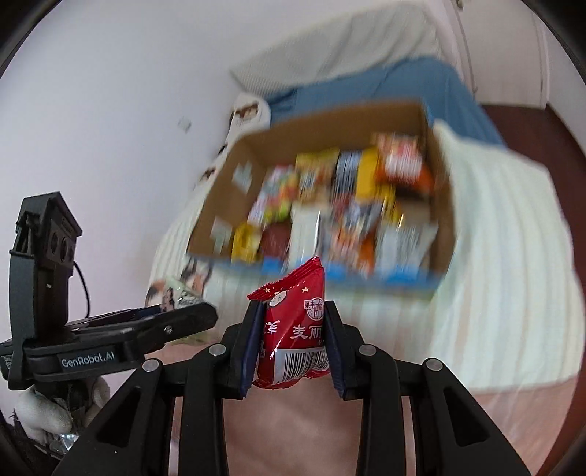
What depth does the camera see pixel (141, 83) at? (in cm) ~80.4 cm
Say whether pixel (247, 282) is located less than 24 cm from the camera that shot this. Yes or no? No
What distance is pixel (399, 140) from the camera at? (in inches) ~9.4 in
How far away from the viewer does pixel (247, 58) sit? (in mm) ~1199 mm
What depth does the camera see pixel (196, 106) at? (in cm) ~114.2 cm
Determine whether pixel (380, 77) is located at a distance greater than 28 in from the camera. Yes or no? Yes
